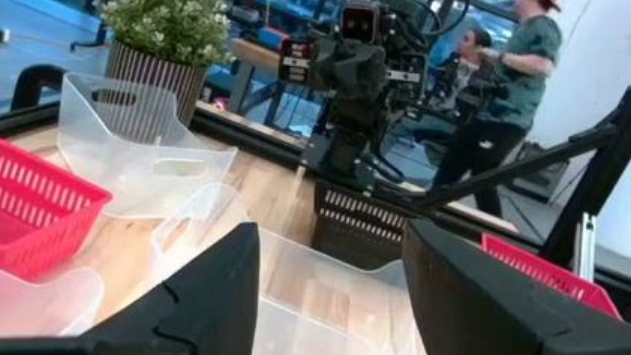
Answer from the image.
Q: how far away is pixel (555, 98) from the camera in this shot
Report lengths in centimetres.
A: 466.7 centimetres
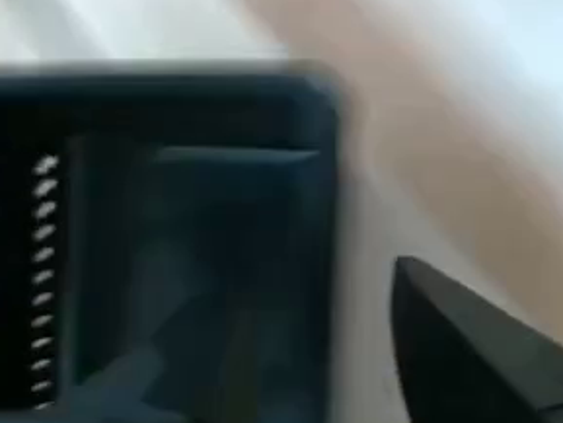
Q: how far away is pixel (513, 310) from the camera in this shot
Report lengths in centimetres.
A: 17.2 centimetres
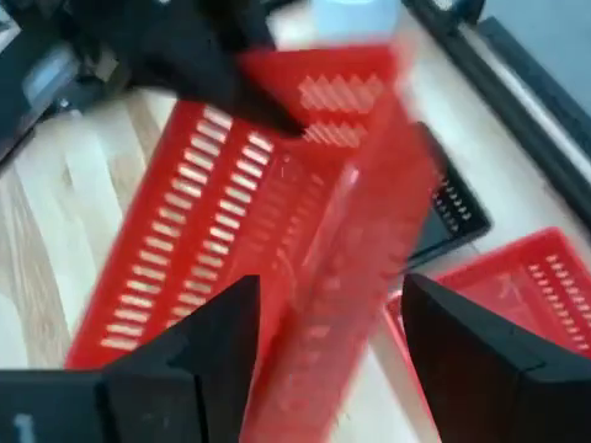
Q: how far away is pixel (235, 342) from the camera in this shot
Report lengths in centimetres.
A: 7.6 centimetres
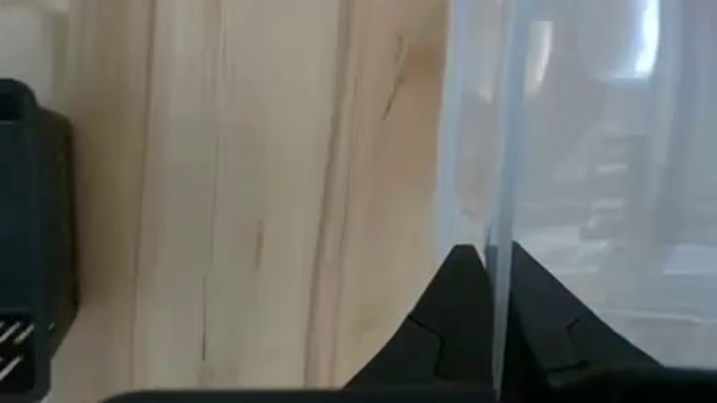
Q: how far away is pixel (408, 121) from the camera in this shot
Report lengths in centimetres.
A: 26.1 centimetres
